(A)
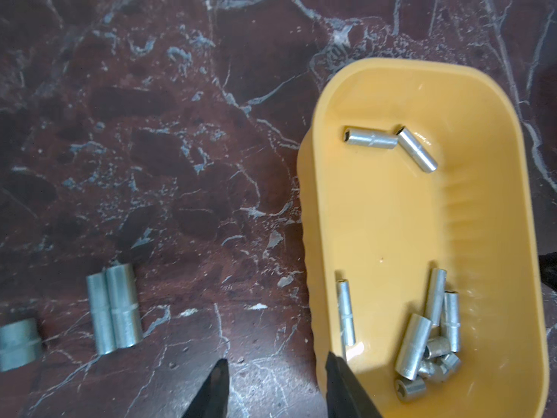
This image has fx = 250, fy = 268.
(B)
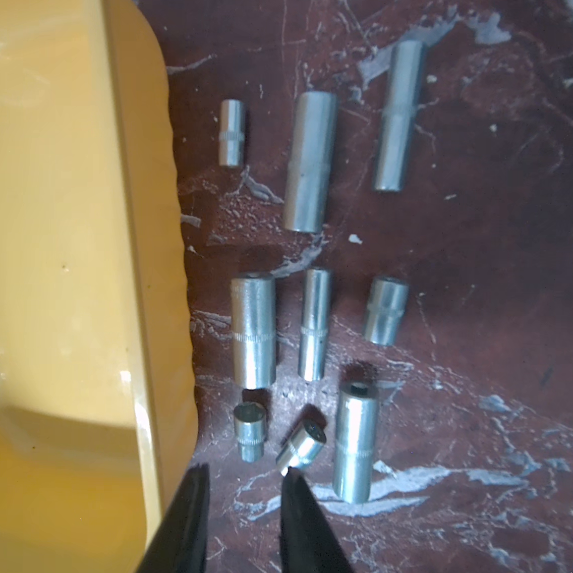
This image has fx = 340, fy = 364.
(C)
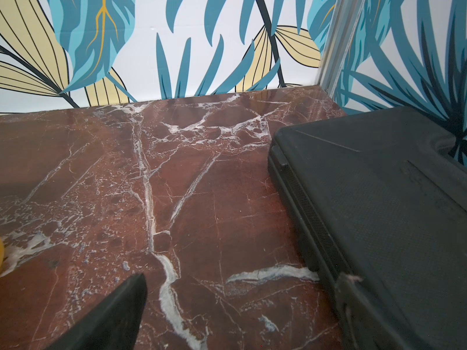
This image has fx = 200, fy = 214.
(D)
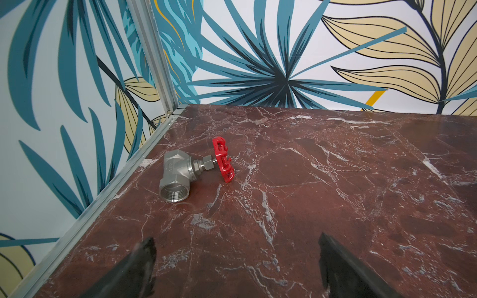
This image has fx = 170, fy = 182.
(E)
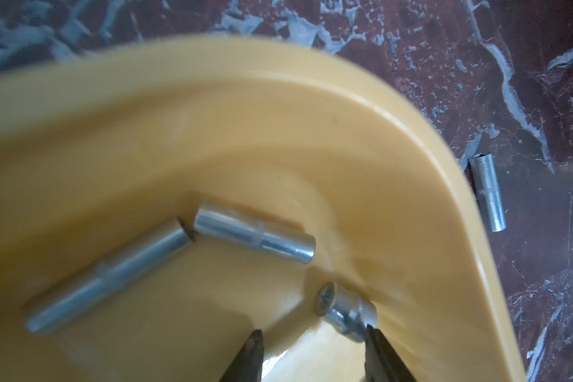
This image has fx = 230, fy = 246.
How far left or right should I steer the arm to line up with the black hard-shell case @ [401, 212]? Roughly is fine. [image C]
Should be 12 centimeters right.
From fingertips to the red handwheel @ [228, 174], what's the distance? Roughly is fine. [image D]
Roughly 14 centimeters.
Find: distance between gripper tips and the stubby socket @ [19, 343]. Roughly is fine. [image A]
About 15 centimeters straight-line.
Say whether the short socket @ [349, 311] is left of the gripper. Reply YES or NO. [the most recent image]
NO.
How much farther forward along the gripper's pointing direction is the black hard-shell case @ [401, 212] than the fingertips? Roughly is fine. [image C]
Something like 6 centimeters.
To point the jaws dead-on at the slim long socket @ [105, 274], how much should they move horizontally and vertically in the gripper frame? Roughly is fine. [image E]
Shift 6 centimeters left and 4 centimeters up.
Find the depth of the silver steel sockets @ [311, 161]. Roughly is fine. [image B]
About 13 centimeters.
